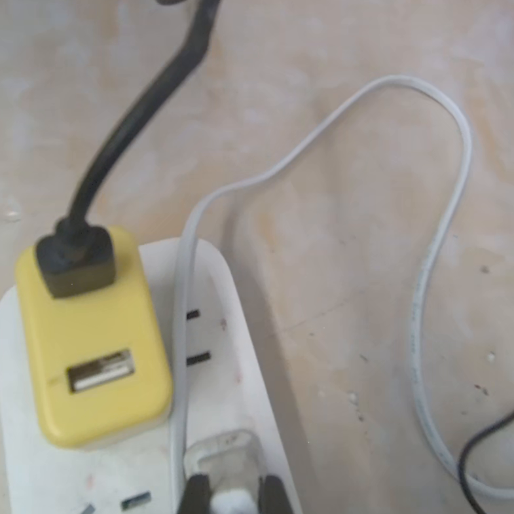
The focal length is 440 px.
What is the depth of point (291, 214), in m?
0.19
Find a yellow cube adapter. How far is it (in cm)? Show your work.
Location: (101, 381)
Opposite edges: (28, 355), (156, 322)
Apparent size = √((156 - 28)² + (355 - 322)²) = 132 px
Real size ≈ 2.8 cm
Distance from the camera = focal length × real size / apparent size = 440 × 2.8 / 132 = 9.3 cm
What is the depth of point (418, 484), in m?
0.16
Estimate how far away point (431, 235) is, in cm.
19.5
